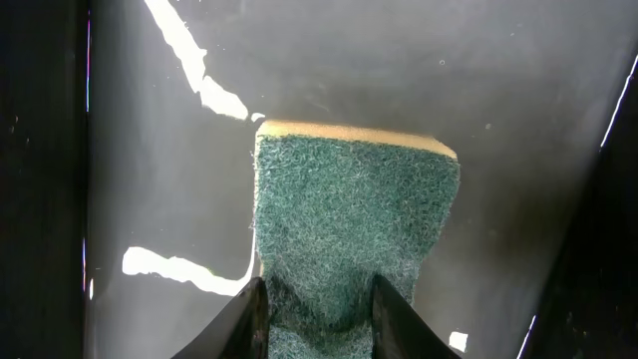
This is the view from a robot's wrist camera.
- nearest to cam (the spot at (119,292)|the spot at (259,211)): spot at (259,211)
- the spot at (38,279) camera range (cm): 10.1
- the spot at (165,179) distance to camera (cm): 11.2
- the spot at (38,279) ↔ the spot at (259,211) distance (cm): 7.9
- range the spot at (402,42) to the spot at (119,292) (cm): 13.6
